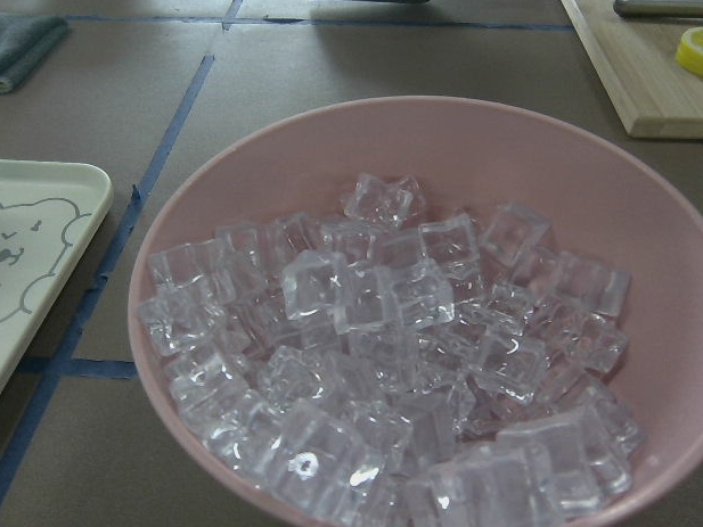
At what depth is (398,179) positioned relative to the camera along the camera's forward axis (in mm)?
267

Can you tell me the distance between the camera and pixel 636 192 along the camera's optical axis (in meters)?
0.215

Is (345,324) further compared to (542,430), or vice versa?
(345,324)

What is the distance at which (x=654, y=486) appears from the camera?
138 mm

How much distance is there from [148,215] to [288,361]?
18.7 centimetres

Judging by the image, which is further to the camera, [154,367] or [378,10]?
[378,10]

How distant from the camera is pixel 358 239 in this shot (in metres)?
0.243

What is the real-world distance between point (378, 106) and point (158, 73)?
0.967ft

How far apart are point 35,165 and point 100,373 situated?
17.8cm

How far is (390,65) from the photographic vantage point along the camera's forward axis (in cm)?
46.6

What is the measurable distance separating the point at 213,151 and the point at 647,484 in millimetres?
334

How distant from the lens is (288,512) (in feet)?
0.433

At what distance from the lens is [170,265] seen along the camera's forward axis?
0.650 feet

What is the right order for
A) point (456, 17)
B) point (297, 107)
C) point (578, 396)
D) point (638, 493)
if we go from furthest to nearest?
1. point (456, 17)
2. point (297, 107)
3. point (578, 396)
4. point (638, 493)

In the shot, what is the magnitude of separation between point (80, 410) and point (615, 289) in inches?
9.76

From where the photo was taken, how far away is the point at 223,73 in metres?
0.461

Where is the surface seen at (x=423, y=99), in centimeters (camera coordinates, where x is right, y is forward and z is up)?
(3.3, 24.6, 7.6)

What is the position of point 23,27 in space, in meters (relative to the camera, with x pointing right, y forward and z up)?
(-0.301, 0.484, 0.216)

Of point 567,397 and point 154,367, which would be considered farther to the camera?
point 567,397

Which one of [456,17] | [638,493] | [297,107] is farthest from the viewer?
[456,17]

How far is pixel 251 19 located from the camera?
530 millimetres

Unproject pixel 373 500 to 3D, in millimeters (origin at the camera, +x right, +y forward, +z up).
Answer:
(6, 150, -67)

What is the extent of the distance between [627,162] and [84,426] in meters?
0.265
